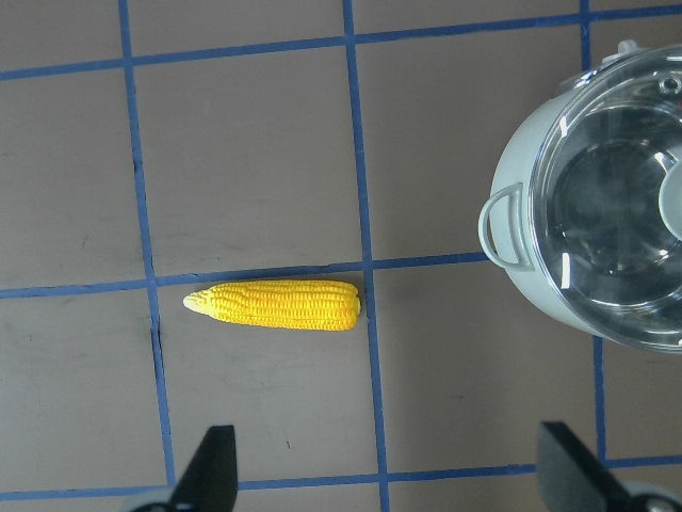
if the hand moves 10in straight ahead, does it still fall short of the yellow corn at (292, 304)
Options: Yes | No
Yes
